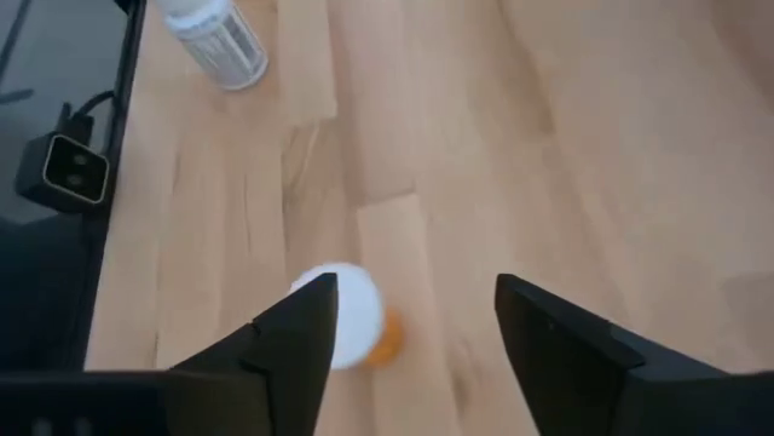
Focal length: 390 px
Question: Tapping the white-capped white bottle seen at column 208, row 24 on its right edge sends it which way, away from the centre or toward the centre of the image?
Answer: away from the centre

Question: Suppose a leash fixed at the camera lets a toy go as far as the white-capped white bottle seen at column 208, row 24 at most. Could the toy get to the white cap seen at column 360, row 313?
Answer: yes

Question: Would the centre of the photo get closer to the white-capped white bottle seen at column 208, row 24 if the white-capped white bottle seen at column 208, row 24 were nudged slightly rightward?
Answer: yes

Question: If someone denied that the white cap seen at column 360, row 313 is farther from the camera than the white-capped white bottle seen at column 208, row 24, would they be right or wrong?
Answer: right

